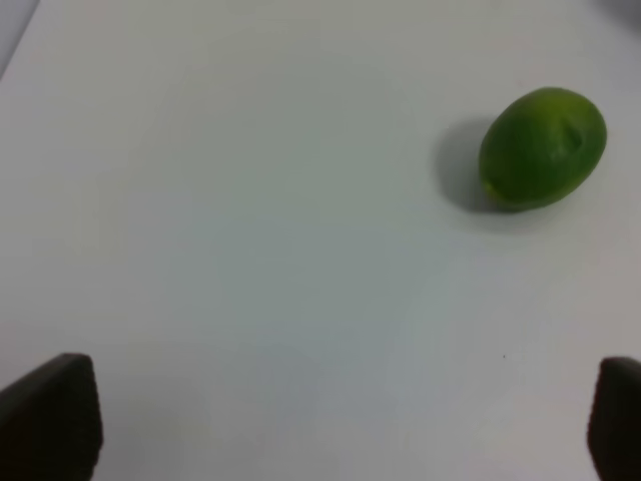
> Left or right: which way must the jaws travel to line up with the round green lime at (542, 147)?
right
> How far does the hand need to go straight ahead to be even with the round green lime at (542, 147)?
0.249 m
